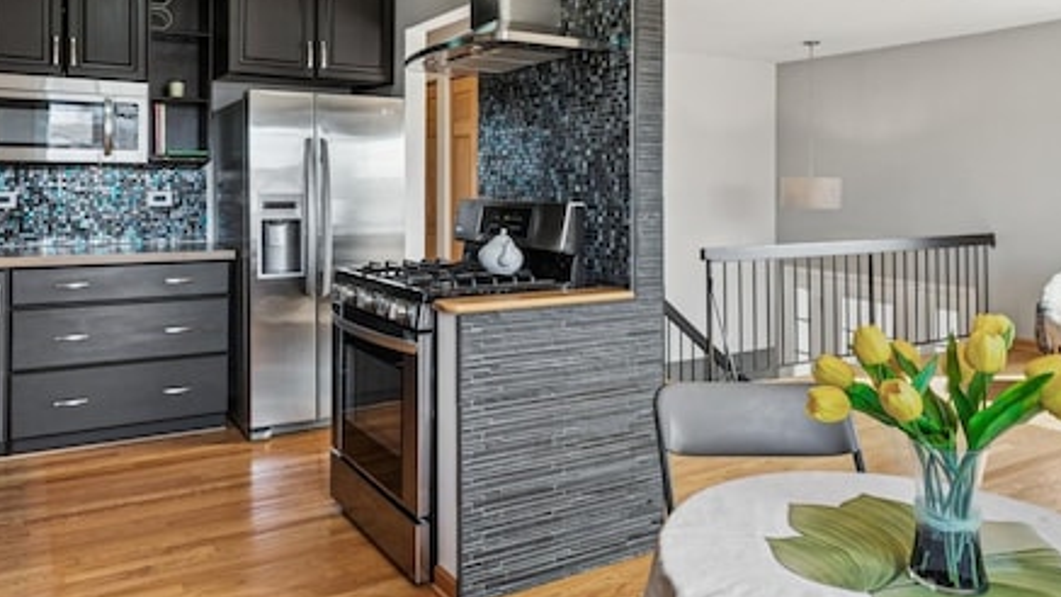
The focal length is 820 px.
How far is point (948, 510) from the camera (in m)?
1.042
